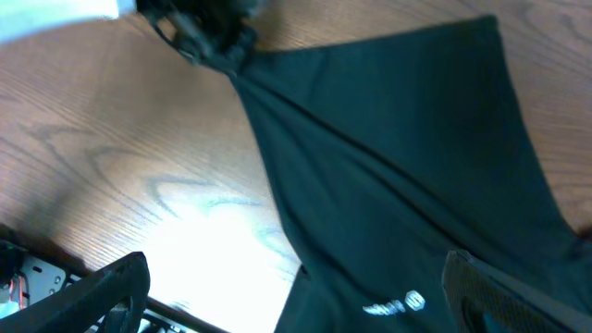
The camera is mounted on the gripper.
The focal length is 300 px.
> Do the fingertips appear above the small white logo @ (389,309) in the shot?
Yes.
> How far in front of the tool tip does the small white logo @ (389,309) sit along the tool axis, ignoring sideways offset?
Around 243 millimetres to go.
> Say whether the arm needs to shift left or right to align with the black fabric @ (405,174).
The answer is right.
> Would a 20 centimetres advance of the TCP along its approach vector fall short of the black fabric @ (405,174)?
yes
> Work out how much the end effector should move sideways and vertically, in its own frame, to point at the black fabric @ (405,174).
You'd move 173 millimetres right and 136 millimetres down.
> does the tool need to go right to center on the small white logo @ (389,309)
yes
